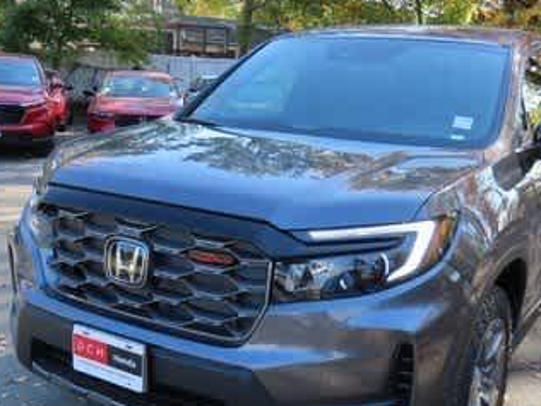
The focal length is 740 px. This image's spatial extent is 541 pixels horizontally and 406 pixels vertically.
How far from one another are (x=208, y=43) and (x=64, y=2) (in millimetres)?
20776

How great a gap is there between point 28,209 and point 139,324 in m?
0.86

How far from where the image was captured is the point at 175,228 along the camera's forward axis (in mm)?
2543

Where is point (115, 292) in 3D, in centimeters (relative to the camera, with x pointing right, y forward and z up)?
(-56, 271, -32)

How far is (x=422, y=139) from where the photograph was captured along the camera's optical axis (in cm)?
331

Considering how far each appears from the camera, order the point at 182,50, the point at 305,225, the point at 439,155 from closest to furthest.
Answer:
the point at 305,225 < the point at 439,155 < the point at 182,50

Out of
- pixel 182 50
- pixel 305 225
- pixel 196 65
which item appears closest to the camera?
pixel 305 225

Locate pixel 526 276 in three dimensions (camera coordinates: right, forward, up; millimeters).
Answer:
(1177, 3355, -339)

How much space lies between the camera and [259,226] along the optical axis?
2.42 m

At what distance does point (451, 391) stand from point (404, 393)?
234mm

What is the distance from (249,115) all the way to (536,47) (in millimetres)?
1779

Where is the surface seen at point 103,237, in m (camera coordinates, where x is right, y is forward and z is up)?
(-0.60, 2.72, -0.13)

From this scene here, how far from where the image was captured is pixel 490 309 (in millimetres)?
2929

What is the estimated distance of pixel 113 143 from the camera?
3284mm

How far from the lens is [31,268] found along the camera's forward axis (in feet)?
9.75

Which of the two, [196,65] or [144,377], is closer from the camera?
[144,377]

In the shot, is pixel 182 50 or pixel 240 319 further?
pixel 182 50

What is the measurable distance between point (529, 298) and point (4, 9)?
59.4 feet

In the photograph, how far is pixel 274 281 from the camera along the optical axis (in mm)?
2417

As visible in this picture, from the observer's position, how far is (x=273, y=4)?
2253 cm

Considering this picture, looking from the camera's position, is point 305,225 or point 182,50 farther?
point 182,50

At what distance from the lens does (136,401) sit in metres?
2.62

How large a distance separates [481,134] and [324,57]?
109 cm
